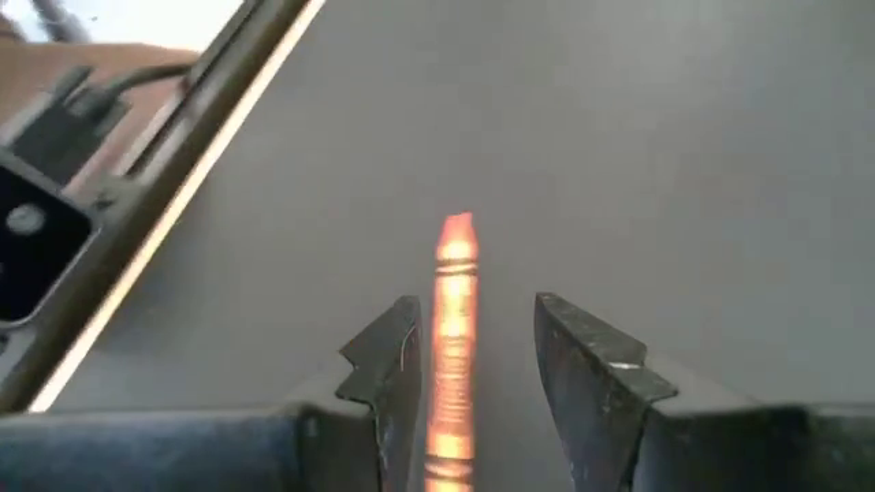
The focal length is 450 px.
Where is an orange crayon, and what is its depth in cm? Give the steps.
Pixel: (454, 328)
Opposite edges: (432, 352), (473, 353)
Apparent span = √((473 - 432)² + (353 - 352)²) = 41 px
Real span ≈ 1.3 cm
Depth = focal length × real span / apparent span = 450 × 1.3 / 41 = 14.3 cm
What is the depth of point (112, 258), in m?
0.157
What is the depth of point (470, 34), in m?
0.197
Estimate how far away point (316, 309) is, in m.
0.150
